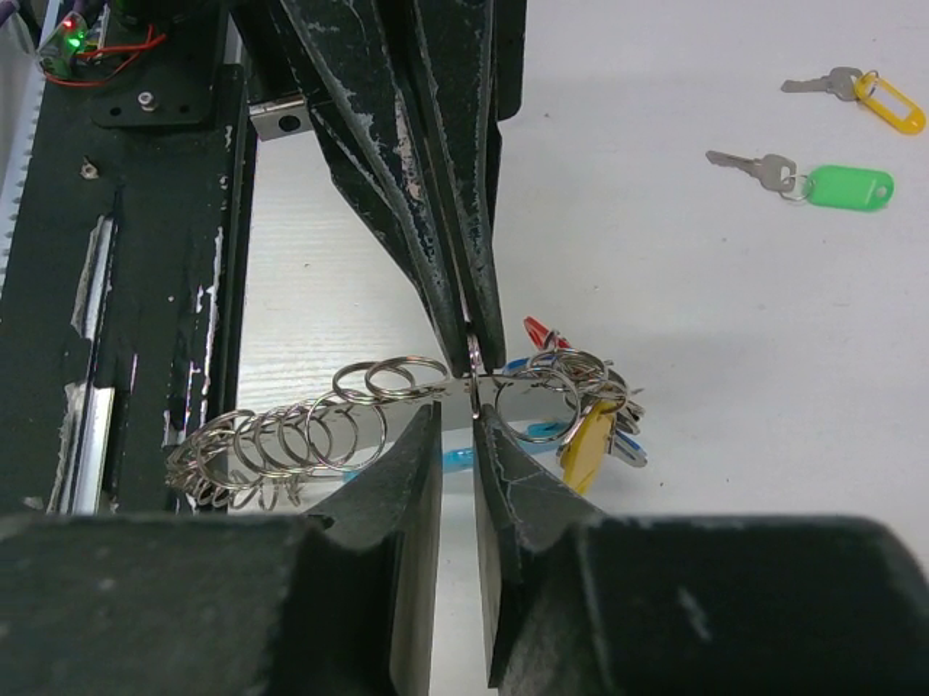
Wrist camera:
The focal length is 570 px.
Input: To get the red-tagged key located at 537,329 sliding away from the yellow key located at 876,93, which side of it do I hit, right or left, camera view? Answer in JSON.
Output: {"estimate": "right"}
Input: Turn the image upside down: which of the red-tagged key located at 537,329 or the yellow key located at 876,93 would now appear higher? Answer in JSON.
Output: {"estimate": "the red-tagged key"}
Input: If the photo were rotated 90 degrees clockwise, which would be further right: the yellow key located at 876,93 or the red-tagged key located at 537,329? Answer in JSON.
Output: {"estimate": "the yellow key"}
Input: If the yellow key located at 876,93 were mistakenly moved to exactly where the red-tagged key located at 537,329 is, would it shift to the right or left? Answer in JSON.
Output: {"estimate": "left"}
